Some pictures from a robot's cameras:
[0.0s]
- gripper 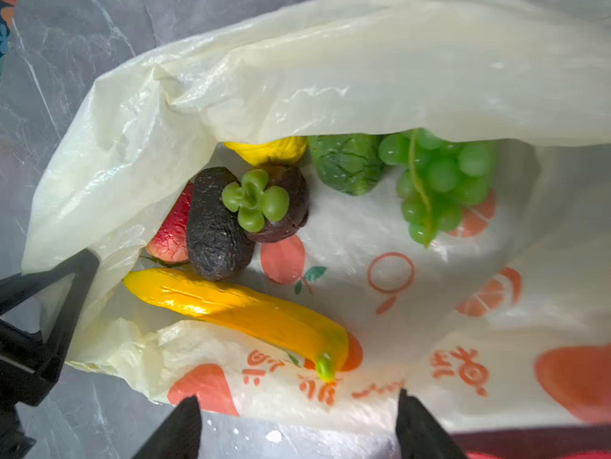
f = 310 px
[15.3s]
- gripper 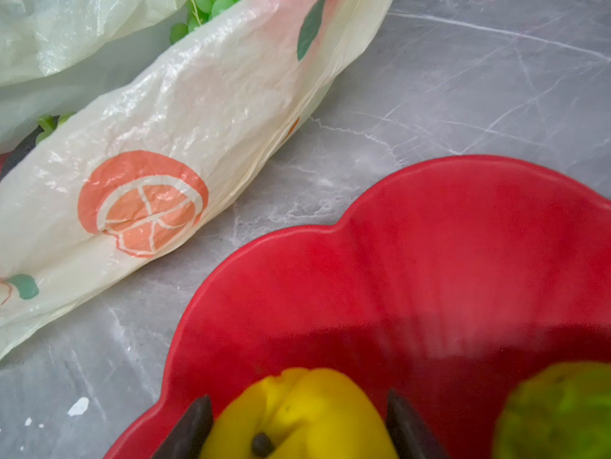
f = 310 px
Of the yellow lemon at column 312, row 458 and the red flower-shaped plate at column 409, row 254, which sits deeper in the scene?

red flower-shaped plate

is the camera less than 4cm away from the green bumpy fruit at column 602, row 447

No

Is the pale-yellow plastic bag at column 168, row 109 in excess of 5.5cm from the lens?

Yes

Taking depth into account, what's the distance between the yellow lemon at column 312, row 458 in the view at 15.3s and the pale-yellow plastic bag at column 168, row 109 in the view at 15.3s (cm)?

11

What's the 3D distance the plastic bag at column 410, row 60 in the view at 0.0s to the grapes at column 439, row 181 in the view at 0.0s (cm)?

7

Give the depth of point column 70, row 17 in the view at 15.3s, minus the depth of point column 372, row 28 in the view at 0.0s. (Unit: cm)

8

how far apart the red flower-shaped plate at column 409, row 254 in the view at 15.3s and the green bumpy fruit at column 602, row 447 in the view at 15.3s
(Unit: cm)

7

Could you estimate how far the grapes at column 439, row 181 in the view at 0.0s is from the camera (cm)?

18

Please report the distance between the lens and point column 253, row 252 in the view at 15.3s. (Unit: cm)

13

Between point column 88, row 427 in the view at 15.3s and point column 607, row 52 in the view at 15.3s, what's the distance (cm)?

35

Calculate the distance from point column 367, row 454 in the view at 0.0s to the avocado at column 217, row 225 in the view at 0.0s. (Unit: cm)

20

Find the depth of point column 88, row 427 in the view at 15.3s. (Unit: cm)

16

